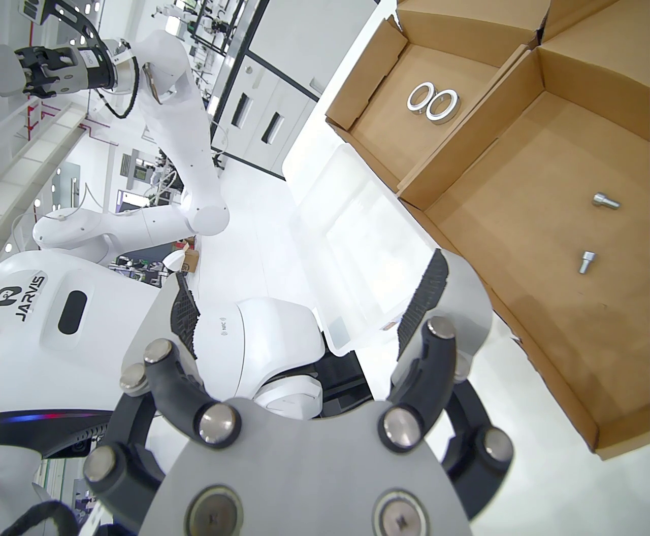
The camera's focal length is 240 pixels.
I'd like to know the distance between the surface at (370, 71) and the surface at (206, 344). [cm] 62.3
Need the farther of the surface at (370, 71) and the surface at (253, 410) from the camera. surface at (370, 71)
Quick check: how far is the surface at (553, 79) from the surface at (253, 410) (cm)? 41.2
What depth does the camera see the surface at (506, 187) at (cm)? 28.8
